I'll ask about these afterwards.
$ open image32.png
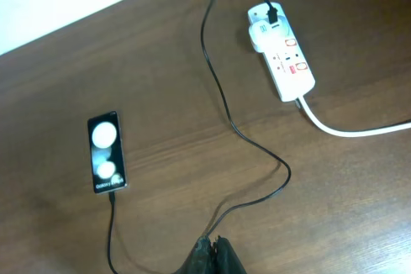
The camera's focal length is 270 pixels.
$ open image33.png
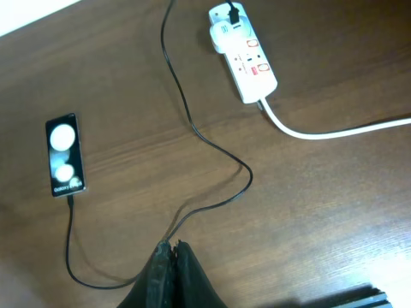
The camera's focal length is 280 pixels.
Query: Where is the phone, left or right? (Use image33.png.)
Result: Left.
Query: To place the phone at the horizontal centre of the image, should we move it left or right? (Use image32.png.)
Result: Right.
